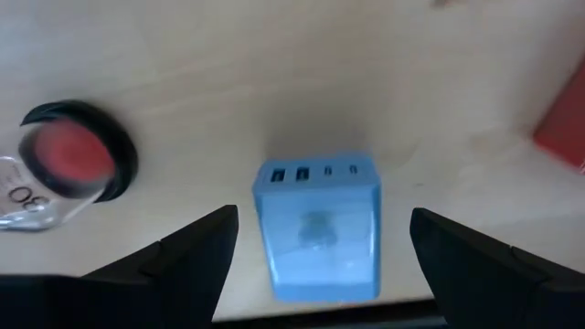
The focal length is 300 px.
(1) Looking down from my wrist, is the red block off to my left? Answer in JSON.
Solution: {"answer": false}
